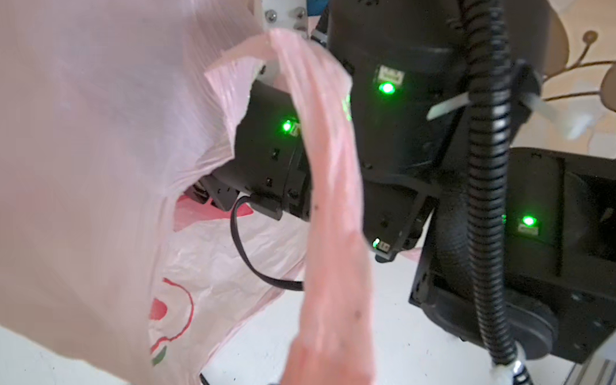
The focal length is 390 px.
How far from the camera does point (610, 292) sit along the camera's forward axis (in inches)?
5.19

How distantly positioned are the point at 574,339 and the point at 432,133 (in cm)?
9.8

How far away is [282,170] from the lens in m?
0.175

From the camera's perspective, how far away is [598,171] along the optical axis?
162mm

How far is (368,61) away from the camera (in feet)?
0.355

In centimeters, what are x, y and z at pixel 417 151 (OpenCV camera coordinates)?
(3.6, -1.3, 13.0)

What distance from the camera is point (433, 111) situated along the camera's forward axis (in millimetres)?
116

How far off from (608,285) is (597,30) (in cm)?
56.5

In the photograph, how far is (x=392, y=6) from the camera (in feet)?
0.353

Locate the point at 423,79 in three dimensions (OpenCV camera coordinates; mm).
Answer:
(31, -29, 107)

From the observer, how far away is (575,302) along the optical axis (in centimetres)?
13.8

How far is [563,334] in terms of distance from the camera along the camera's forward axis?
0.504 ft

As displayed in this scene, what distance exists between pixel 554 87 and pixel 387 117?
0.615m

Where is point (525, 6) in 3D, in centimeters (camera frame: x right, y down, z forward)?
(6.2, -5.0, 11.1)

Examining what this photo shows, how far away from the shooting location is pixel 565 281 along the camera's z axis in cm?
13.6
